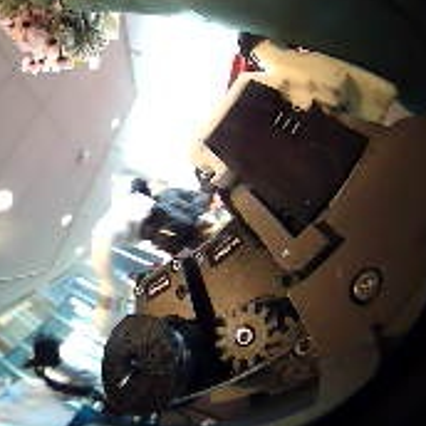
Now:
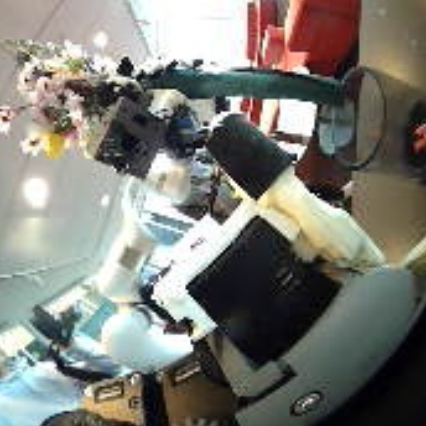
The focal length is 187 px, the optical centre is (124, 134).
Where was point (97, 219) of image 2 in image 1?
[56, 238]
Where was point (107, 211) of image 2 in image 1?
[67, 231]
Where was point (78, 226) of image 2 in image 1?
[37, 241]
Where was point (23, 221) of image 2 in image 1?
out of view
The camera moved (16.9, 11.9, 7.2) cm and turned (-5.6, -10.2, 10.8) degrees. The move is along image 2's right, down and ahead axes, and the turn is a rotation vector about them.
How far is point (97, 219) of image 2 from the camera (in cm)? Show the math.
In image 1: (56, 238)
Lens distortion: too large to triangulate
Estimated depth ≈ 311.1 cm
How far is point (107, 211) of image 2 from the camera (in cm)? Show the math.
In image 1: (67, 231)
Lens distortion: too large to triangulate
Estimated depth ≈ 335.9 cm
